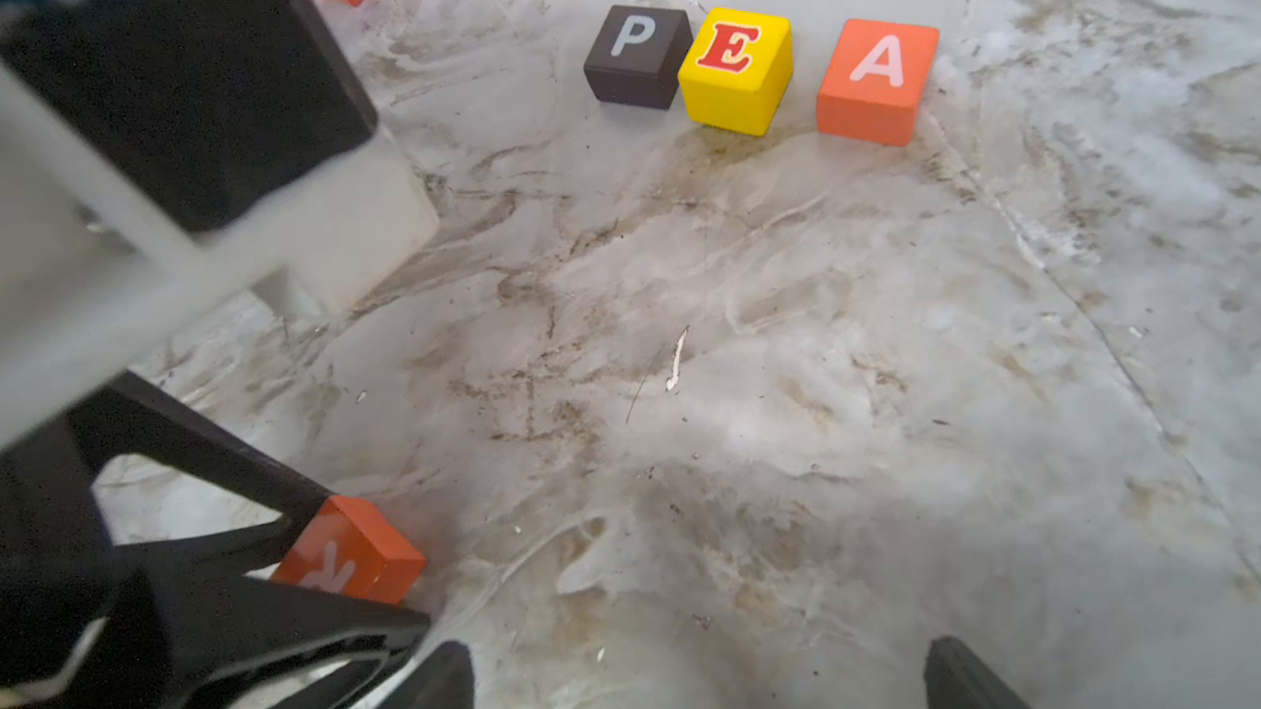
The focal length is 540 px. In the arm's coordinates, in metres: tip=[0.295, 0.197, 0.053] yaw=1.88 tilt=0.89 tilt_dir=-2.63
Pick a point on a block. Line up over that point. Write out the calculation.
Block: pixel (878, 81)
Spot straight below the gripper: (741, 653)
Error right in the image ≈ 0.046 m
Error up in the image ≈ 0.144 m
Image right, in the arm's axes = (cos(yaw), sin(yaw)) = (cos(1.88), sin(1.88)) = (-0.304, 0.953)
Image up, in the arm's axes = (-sin(yaw), cos(yaw)) = (-0.953, -0.304)
Move = error right × image right + error up × image up = 0.046 × (-0.304, 0.953) + 0.144 × (-0.953, -0.304) = (-0.151, 0.000) m
New position = tip + move = (0.295, 0.197) + (-0.151, 0.000) = (0.144, 0.197) m
Distance to move = √((-0.151)² + 0.000²) = 0.151 m
Lined up already (within 0.02 m)? 0.151 ≥ 0.02, so no
